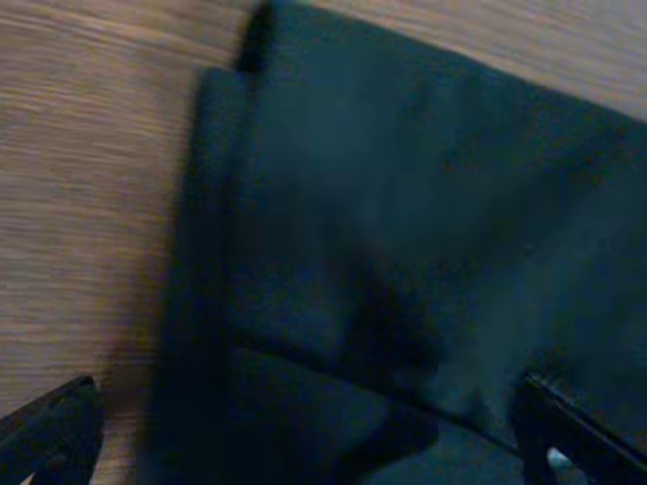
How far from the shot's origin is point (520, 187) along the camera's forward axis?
0.15m

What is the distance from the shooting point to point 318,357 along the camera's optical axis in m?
0.12

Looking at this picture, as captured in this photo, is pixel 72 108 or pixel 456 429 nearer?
pixel 72 108

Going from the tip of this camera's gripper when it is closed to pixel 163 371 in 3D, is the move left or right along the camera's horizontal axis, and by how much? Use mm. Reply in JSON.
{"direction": "left", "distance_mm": 35}

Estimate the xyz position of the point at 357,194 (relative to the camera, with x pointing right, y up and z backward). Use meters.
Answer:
(0.010, 0.014, -0.125)

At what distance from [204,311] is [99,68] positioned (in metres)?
0.07

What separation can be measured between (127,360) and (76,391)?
1.8 centimetres

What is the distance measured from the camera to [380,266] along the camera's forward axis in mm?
125

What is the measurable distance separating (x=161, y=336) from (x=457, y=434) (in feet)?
0.29

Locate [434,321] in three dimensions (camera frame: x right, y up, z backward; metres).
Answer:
(0.032, -0.023, -0.128)

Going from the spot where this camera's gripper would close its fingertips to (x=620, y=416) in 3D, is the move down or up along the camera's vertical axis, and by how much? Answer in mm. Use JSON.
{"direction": "down", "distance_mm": 25}

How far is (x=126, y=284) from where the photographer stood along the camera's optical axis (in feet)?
0.34

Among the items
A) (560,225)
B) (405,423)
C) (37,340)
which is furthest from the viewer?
(560,225)

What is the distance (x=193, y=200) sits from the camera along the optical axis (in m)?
0.11

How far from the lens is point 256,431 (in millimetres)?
109

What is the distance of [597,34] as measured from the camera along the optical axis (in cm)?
17.2

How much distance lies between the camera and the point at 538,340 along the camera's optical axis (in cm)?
14.2

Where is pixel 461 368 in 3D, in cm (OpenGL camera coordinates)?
(4.1, -3.7, -13.0)

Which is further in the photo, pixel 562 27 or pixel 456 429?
pixel 562 27

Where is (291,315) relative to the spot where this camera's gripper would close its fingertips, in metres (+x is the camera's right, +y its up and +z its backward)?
(-0.004, 0.015, -0.020)

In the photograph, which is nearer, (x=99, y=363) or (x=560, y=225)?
(x=99, y=363)

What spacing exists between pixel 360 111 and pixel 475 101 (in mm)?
41

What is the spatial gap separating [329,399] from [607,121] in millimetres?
139

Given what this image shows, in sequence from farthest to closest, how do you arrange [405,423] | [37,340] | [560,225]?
[560,225], [405,423], [37,340]

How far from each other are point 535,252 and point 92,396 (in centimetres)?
13.4

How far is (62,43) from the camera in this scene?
107 millimetres

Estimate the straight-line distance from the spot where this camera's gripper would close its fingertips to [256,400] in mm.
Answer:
21
